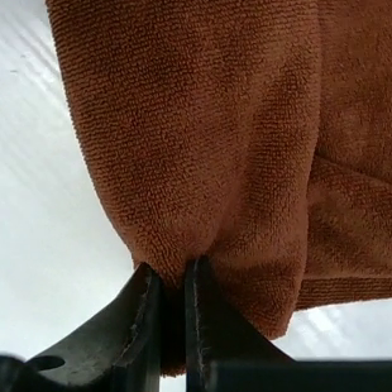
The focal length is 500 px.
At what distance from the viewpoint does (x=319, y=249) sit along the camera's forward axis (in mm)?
160

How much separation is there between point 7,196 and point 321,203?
0.387 feet

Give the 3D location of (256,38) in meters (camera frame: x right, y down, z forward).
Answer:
(0.015, -0.039, 0.126)

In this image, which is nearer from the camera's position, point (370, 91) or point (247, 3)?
point (247, 3)

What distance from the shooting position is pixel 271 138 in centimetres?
13.8

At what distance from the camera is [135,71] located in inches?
4.84

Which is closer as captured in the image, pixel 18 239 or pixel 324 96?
pixel 324 96

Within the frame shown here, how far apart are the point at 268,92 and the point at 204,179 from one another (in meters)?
0.029

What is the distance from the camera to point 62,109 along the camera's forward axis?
0.178 m

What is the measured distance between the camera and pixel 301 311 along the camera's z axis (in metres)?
0.186

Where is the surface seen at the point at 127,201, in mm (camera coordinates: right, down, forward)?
(-18, 1, 127)

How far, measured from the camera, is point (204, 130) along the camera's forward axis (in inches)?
5.06

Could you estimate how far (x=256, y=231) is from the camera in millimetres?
141

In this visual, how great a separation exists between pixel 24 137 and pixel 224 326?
0.406 feet

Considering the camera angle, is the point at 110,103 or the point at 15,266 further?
the point at 15,266

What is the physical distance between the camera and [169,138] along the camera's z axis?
126mm

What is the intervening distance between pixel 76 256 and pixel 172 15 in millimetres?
108
